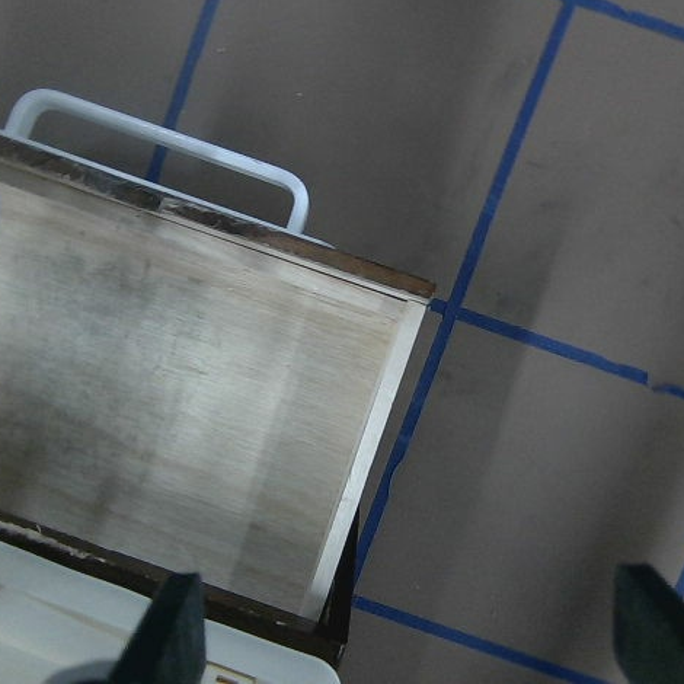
finger-to-white bar handle gap - 12.7 inches
